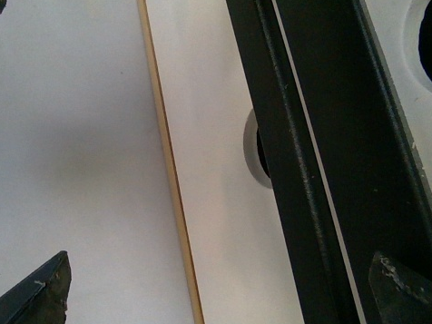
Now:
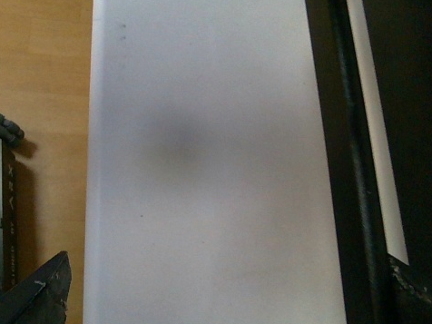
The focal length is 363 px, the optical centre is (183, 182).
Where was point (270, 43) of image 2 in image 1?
[68, 34]
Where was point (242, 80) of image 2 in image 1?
[36, 78]
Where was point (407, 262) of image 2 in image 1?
on the gripper
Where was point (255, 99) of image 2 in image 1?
[54, 99]
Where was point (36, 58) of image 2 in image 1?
out of view
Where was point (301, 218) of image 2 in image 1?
[121, 230]
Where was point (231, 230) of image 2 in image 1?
[34, 260]
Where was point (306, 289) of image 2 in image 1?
[134, 311]
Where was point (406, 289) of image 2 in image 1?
on the gripper
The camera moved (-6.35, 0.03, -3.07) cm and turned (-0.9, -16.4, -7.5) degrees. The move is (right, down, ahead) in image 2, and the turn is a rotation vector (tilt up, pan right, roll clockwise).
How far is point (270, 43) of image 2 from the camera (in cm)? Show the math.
In image 1: (68, 34)
Lens distortion: small
With the camera's turn undone = (68, 34) rotated by (0.9, 16.4, 7.5) degrees = (195, 27)
Parallax in x = 195 − 270 = -75 px
Pixels from centre = 195 − 183 = 12 px
Depth = (focal length × move right − pixels from centre × move ahead) ÷ parallax = (363 × (-6.35) − 12 × (-3.07)) ÷ (-75) = (-2305.05 − (-36.84)) ÷ (-75) = -2268.21 ÷ (-75) = 30.2 cm
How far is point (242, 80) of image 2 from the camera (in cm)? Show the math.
In image 1: (36, 78)
Lens distortion: small
With the camera's turn undone = (36, 78) rotated by (0.9, 16.4, 7.5) degrees = (160, 68)
Parallax in x = 160 − 242 = -82 px
Pixels from centre = 160 − 183 = -23 px
Depth = (focal length × move right − pixels from centre × move ahead) ÷ parallax = (363 × (-6.35) − (-23) × (-3.07)) ÷ (-82) = (-2305.05 − 70.61) ÷ (-82) = -2375.66 ÷ (-82) = 29.0 cm
